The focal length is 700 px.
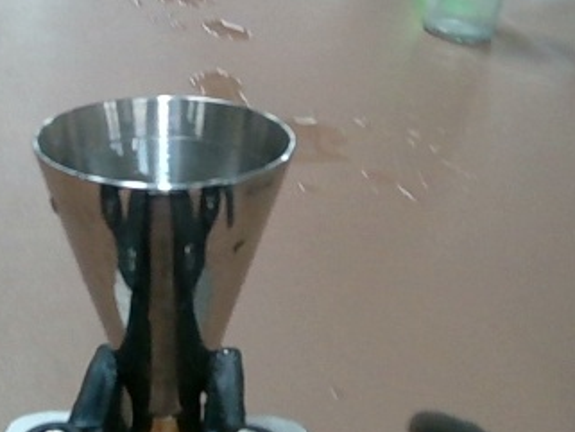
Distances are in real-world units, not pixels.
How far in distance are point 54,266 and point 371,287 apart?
16.0 cm

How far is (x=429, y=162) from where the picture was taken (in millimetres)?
484

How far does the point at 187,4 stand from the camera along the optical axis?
69.3cm

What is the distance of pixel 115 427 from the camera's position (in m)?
0.140

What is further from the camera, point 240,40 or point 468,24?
point 468,24

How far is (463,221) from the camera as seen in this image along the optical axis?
429mm

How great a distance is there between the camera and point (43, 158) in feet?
0.368

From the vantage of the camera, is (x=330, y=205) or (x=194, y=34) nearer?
(x=330, y=205)

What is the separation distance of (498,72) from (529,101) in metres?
0.056

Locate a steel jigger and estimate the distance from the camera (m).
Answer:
(162,232), 0.110 m

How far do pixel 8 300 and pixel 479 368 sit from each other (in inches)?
8.52

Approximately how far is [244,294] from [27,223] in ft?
0.404

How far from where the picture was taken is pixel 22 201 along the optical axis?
0.375 metres

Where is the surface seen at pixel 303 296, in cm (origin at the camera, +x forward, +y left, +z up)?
(35.1, -0.7, -3.9)

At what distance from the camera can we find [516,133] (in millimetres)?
541

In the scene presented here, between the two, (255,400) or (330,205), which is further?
(330,205)

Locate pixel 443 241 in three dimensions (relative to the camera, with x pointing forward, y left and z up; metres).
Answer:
(0.408, -0.087, -0.013)

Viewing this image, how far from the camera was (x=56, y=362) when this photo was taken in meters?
0.290
